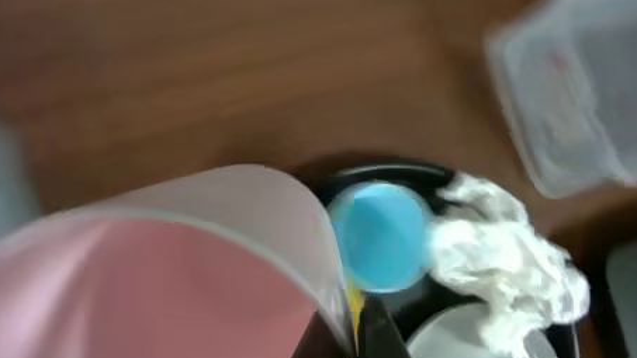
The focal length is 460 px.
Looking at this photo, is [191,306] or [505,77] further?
[505,77]

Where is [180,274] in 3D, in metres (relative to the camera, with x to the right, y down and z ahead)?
(-0.043, 0.030, 0.147)

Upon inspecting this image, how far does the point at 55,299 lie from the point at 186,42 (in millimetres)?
322

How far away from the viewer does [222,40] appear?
40.6 cm

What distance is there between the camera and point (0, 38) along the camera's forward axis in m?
0.362

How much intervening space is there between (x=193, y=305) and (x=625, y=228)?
1.681ft

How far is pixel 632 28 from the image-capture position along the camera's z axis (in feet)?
1.746

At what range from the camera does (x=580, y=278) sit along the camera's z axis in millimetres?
397

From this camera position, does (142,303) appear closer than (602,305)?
Yes

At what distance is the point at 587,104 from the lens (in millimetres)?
375

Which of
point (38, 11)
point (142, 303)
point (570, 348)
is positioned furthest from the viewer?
point (570, 348)

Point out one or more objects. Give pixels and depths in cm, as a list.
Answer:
- blue cup (380, 237): 33.9 cm
- smooth pink cup (130, 301): 13.7 cm
- crumpled napkin (509, 264): 38.5 cm

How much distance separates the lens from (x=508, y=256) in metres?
0.383

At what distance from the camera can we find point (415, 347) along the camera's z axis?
392 millimetres

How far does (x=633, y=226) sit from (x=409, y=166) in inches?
11.50

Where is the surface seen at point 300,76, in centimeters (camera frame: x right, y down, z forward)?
(-1.6, -9.4, 41.9)

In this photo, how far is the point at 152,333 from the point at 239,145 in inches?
10.53

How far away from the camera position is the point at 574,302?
392 mm
